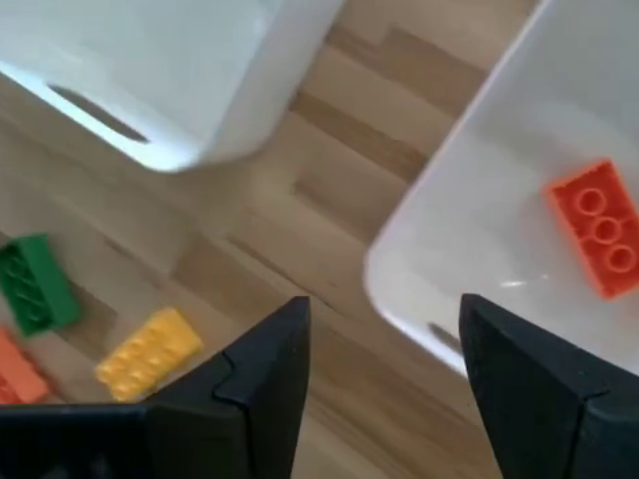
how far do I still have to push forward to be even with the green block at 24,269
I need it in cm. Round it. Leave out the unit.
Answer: 16
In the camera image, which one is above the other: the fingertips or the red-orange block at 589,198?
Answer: the red-orange block at 589,198
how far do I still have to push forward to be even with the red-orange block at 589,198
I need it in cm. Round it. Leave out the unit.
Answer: 12
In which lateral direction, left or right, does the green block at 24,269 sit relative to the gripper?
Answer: left
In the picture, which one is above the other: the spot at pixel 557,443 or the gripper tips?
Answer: the gripper tips
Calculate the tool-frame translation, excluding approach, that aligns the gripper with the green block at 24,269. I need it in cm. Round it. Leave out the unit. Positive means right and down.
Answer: [-23, 7]
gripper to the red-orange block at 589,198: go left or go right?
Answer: right
